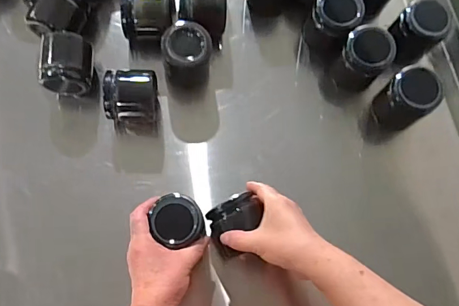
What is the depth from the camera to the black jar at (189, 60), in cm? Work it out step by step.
Edge pixels: (187, 21), (187, 91)
True size across the view ≈ 9.7 cm
Size in pixels = 91 - 21 = 70 px
Focal length ≈ 420 px
Depth = focal length · true size / size in pixels = 420 · 9.7 / 70 = 58.2 cm
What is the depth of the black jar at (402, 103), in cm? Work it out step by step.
Edge pixels: (372, 121), (437, 77)
True size across the view ≈ 10.8 cm
Size in pixels = √((437 - 372)² + (121 - 77)²) = 78 px
Depth = focal length · true size / size in pixels = 420 · 10.8 / 78 = 58.2 cm
